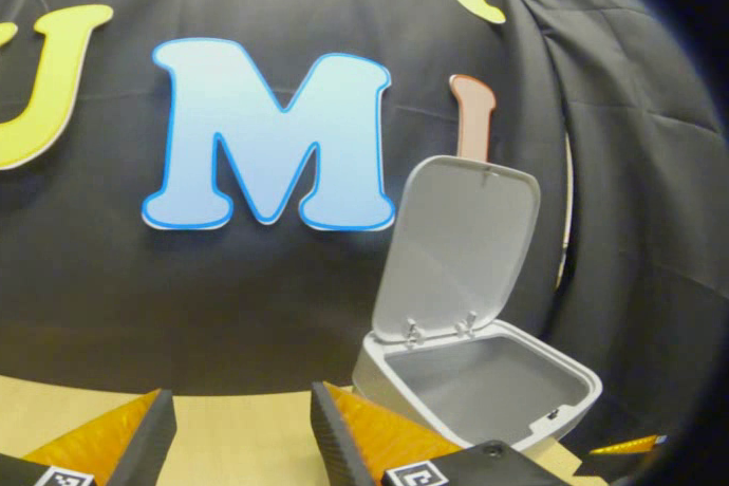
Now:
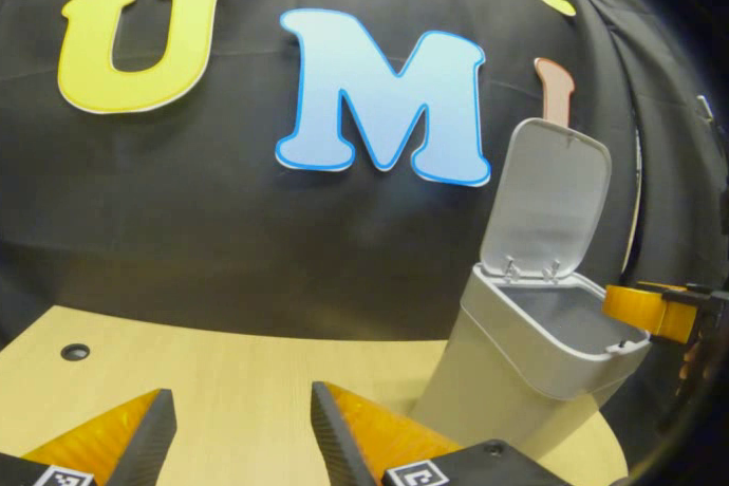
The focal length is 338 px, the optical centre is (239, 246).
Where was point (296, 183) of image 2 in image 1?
[174, 241]
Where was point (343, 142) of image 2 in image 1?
[219, 194]
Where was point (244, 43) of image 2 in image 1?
[117, 83]
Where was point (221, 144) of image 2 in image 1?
[88, 200]
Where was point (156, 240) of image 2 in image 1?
[35, 304]
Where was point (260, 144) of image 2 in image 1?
[133, 198]
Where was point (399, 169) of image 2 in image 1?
[286, 220]
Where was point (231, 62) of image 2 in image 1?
[103, 107]
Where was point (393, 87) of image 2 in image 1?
[278, 124]
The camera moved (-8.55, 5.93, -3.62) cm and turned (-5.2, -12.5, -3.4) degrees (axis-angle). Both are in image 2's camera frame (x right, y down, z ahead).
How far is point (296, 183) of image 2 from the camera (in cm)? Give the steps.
Same point in image 1: (174, 241)
Lens distortion: too large to triangulate
Depth: about 54.9 cm
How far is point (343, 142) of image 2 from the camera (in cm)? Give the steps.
Same point in image 1: (219, 194)
Lens distortion: too large to triangulate
Depth: about 51.4 cm
